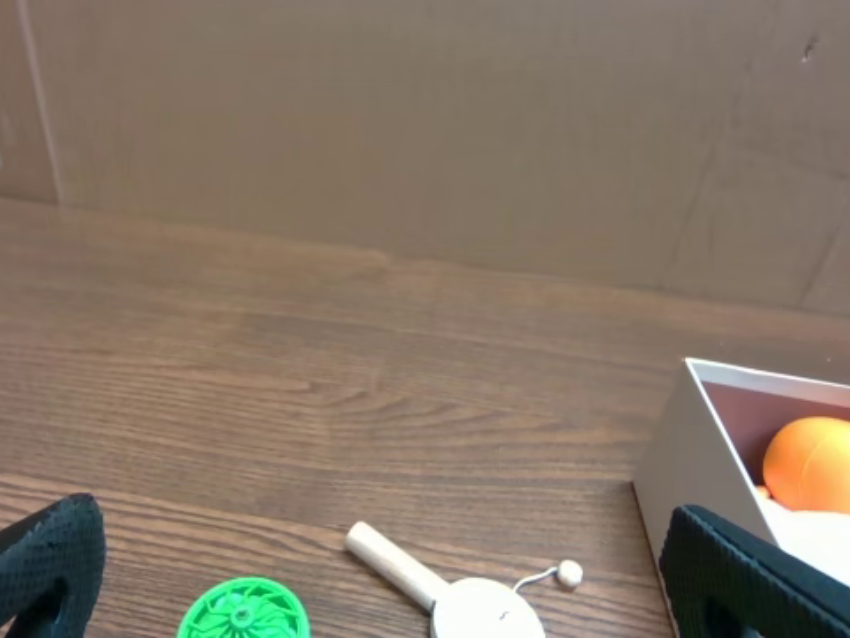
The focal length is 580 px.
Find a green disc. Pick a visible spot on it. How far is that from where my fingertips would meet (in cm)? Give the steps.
Where the fingertips would meet: pixel (382, 524), depth ≈ 9.5 cm
Green disc: pixel (250, 608), depth ≈ 23.3 cm
Forward = object depth - fingertip depth = 23.3 - 9.5 = 13.8 cm
Right of the fingertips ≈ -5.5 cm
Down from the fingertips ≈ 8.3 cm
Distance = √(forward² + right² + down²) = √(13.8² + (-5.5)² + 8.3²) = 17.0 cm
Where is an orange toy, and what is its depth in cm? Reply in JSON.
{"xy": [840, 468], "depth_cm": 28.4}
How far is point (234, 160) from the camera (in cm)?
59.0
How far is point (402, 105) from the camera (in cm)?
54.5
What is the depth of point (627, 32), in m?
0.496
